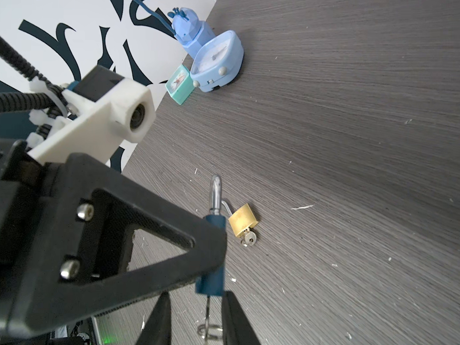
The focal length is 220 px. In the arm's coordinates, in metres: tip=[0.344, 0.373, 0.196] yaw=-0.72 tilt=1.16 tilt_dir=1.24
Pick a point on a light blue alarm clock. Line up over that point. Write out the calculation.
Light blue alarm clock: at (216, 64)
Spot straight below the gripper: (317, 311)
Gap right in the picture ≈ -0.050 m
Gap up in the picture ≈ 0.336 m
Picture right, in the arm's axes = (cos(yaw), sin(yaw)) = (cos(-0.72), sin(-0.72)) = (0.752, -0.659)
Picture up, in the arm's axes = (-sin(yaw), cos(yaw)) = (0.659, 0.752)
Move = gap right * picture right + gap up * picture up = -0.050 * (0.752, -0.659) + 0.336 * (0.659, 0.752) = (0.184, 0.286) m
Target = tip + move = (0.344, 0.373) + (0.184, 0.286) = (0.528, 0.659) m
Length of the move = sqrt(0.184^2 + 0.286^2) = 0.340 m
Lined up already (within 0.02 m)? 0.340 >= 0.02, so no
